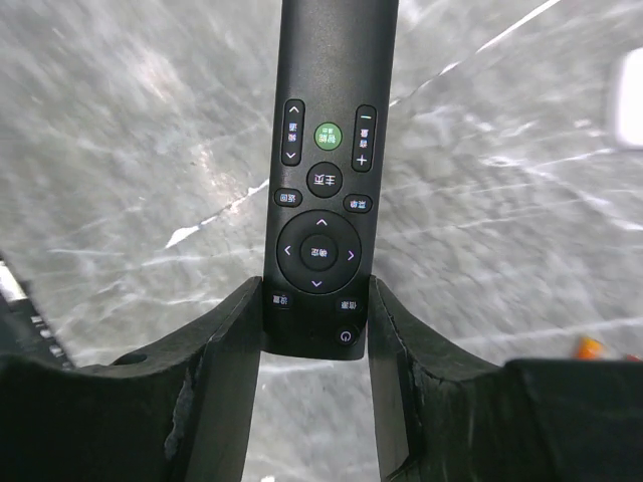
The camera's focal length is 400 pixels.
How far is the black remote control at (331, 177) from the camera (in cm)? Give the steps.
Real span ≈ 3.9 cm
Endpoints: (271, 173), (380, 181)
Span in the image = √((380 − 271)² + (181 − 173)²) = 109 px
Distance from the camera = focal length × real span ÷ span in the image = 400 × 3.9 ÷ 109 = 14.3 cm
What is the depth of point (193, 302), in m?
0.26
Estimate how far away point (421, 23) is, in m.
0.23
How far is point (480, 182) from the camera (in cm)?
24.0
